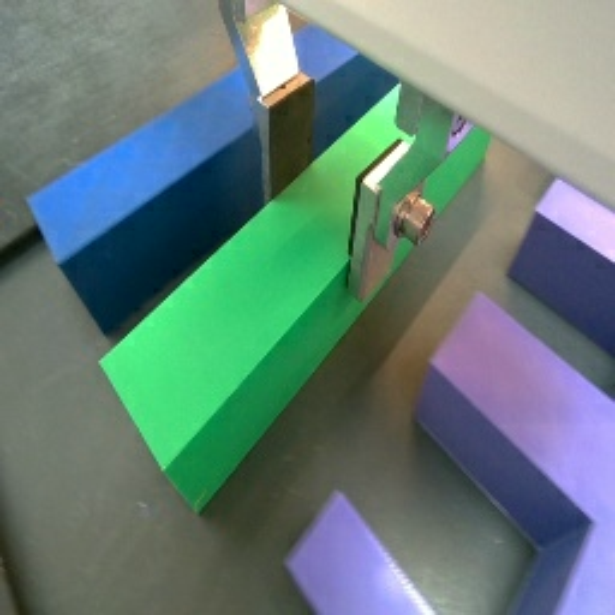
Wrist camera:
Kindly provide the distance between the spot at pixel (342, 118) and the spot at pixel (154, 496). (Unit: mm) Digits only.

168

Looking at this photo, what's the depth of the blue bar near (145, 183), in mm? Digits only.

155

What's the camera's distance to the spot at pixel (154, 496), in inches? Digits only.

5.3

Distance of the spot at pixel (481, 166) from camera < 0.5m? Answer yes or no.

Yes

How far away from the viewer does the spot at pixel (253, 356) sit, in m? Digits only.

0.116

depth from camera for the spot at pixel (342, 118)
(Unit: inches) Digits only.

8.2

